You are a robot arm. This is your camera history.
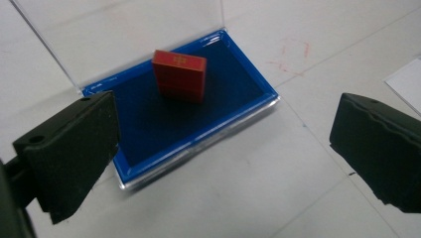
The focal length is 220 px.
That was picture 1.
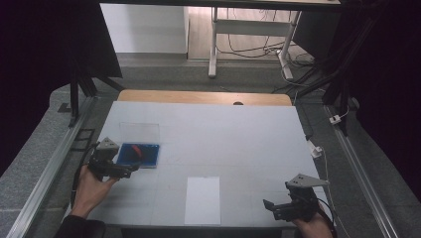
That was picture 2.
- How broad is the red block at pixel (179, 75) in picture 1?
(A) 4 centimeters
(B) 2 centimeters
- A
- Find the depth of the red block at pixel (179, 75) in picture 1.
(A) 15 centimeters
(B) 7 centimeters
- A
